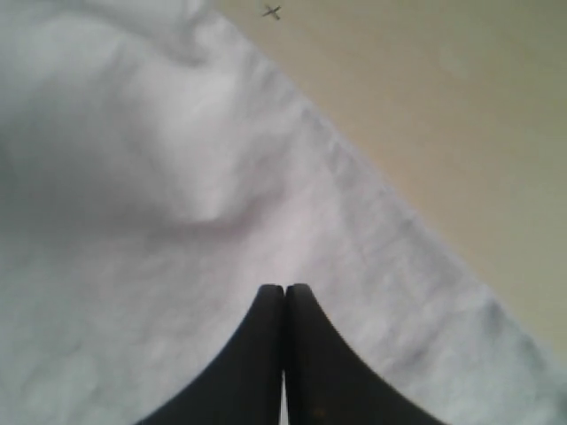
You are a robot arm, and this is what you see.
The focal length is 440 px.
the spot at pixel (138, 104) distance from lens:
18 cm
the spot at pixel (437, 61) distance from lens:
18 cm
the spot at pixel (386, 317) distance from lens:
16 cm
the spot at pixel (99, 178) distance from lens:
17 cm
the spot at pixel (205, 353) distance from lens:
16 cm
